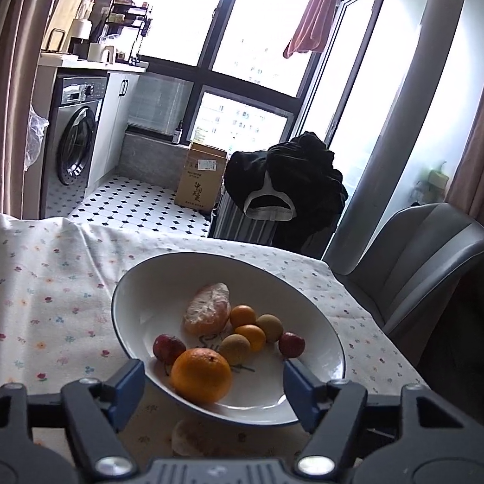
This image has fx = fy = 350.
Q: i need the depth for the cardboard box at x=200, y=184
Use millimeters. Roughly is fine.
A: Somewhere near 2358 mm.
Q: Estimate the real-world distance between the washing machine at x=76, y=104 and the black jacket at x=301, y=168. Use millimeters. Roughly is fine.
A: Just about 1108 mm.
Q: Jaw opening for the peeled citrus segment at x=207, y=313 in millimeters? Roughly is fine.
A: 40 mm or so.
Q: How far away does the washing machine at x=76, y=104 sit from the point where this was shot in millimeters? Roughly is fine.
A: About 1400 mm from the camera.
